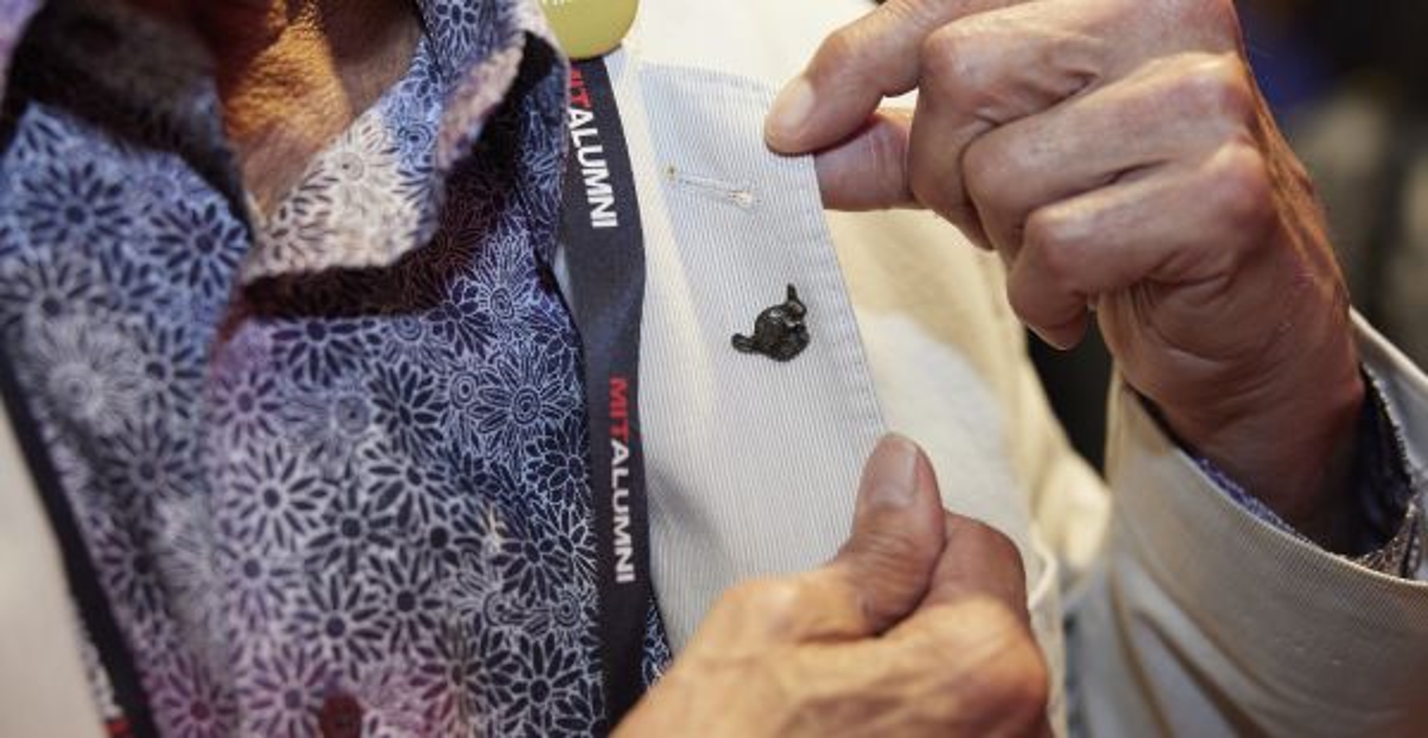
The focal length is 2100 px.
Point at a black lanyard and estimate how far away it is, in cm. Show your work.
Pixel: (610, 370)
Edges: (596, 60), (624, 713)
Size in pixels = √((624 − 596)² + (713 − 60)²) = 654 px
Physical size ≈ 19.0 cm
Depth = focal length × physical size / size in pixels = 2100 × 19.0 / 654 = 61.0 cm
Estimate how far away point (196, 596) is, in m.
0.556
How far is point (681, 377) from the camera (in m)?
0.618
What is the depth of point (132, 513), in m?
0.555
